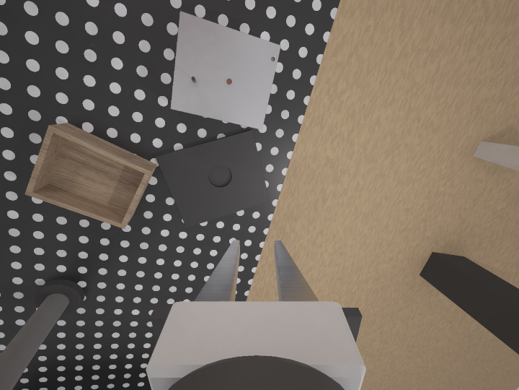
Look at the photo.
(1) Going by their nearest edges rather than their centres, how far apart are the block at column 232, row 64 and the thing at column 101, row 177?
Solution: 0.120 meters
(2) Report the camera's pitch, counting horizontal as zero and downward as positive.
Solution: 65°
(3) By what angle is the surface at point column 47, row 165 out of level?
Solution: 90°
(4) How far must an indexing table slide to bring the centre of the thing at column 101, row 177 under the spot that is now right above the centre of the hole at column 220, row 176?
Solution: 0.233 meters
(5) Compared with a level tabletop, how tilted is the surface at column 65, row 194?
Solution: 89°
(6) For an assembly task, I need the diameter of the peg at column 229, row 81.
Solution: 0.009 meters
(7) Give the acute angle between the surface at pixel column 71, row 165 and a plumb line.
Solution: 90°
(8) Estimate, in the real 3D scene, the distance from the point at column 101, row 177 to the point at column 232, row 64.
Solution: 0.333 meters
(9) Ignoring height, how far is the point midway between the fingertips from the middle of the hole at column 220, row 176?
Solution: 0.044 meters
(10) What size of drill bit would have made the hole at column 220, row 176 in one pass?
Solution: 0.051 meters
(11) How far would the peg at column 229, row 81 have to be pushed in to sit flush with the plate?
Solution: 0.008 meters
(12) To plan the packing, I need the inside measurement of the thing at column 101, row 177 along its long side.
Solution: 0.147 meters
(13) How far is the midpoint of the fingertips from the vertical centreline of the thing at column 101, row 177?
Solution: 0.247 meters
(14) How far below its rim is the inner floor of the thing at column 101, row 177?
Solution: 0.046 meters
